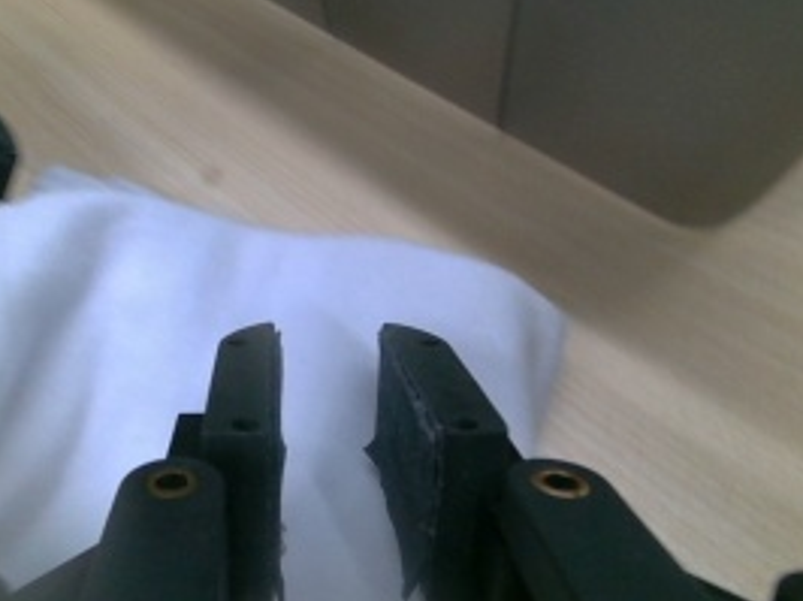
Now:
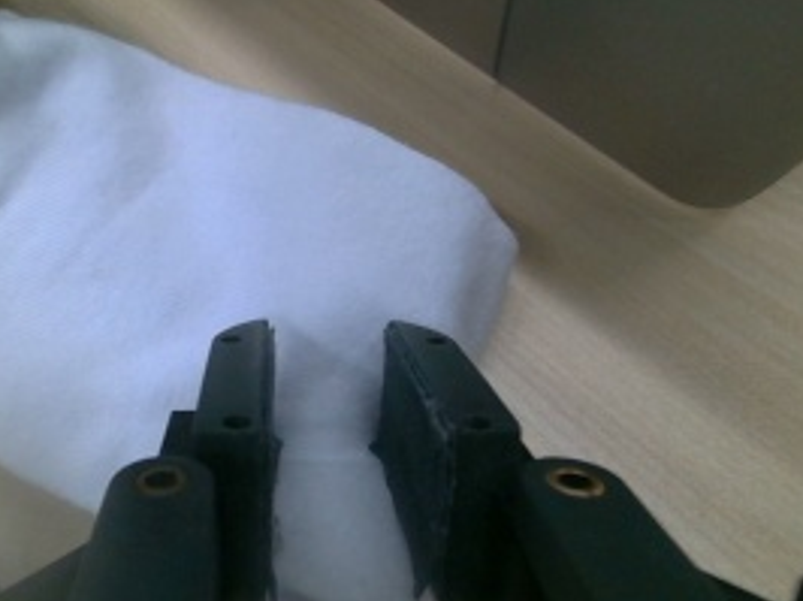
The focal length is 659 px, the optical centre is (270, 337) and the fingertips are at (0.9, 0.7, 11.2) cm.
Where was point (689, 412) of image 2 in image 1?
[705, 410]
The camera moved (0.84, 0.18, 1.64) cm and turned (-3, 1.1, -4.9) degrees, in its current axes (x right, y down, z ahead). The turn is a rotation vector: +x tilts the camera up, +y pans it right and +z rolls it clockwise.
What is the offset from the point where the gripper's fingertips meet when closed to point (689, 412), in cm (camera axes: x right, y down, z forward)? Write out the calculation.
Match in image 1: (705, 410)
Lens distortion: small, but there's too little parallax to triangulate reliably
Estimated depth ≈ 11.5 cm
Right of the camera = (x - centre x) × depth / focal length = (689 - 270) × 11.5 / 659 = 7.3 cm
Down from the camera = (y - centre y) × depth / focal length = (412 - 337) × 11.5 / 659 = 1.3 cm
Offset = (right, down, depth) - fingertips = (7.3, 1.3, 11.5) - (0.9, 0.7, 11.2) = (6.4, 0.6, 0.3) cm
Between the fingers? no
